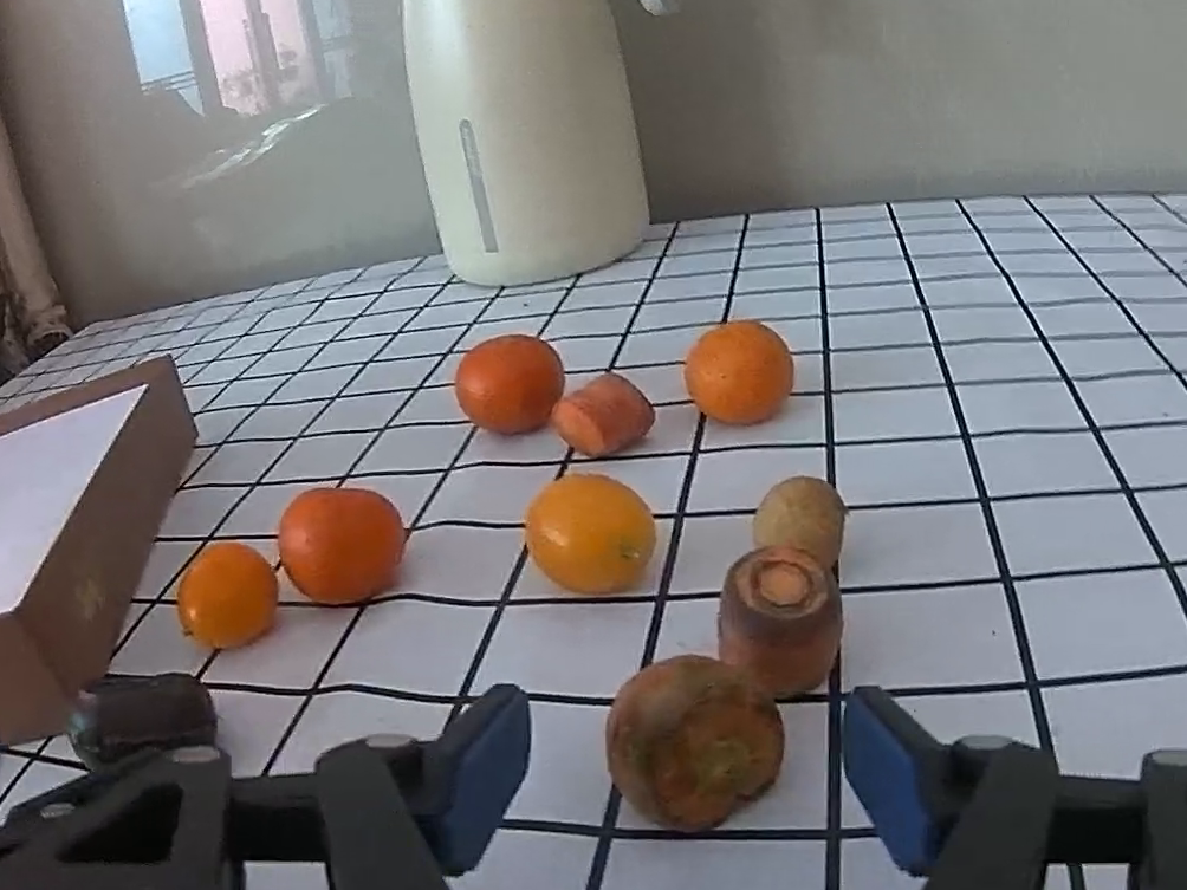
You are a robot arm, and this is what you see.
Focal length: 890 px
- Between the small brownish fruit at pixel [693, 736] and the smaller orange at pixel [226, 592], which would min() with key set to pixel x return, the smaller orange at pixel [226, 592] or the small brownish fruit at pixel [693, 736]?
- the smaller orange
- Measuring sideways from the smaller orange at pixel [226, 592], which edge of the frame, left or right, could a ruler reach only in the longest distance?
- right
